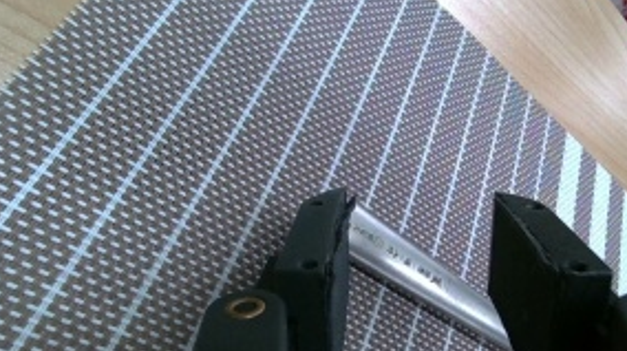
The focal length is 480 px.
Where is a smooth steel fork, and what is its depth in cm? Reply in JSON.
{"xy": [422, 270], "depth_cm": 13.1}
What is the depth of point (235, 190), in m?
0.108
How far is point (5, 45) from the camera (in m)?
0.089
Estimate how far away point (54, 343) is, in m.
0.082
